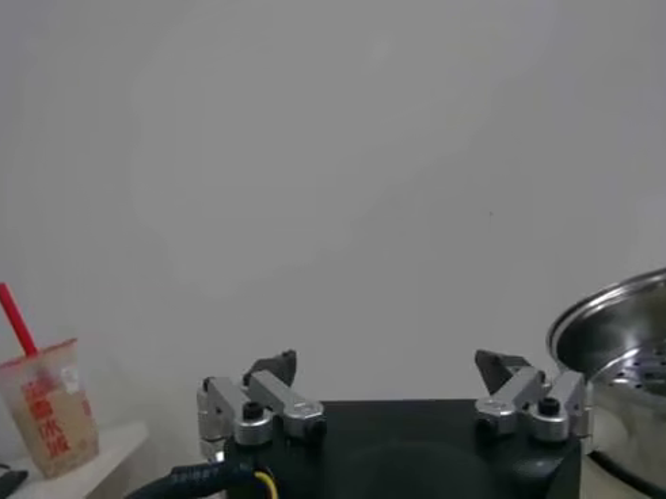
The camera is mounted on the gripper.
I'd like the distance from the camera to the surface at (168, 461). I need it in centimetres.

65.9 centimetres.

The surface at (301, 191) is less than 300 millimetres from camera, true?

No.

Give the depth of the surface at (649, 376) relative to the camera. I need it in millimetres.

397 millimetres.

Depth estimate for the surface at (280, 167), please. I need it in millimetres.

613 millimetres.

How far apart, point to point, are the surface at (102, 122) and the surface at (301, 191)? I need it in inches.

11.3 inches.

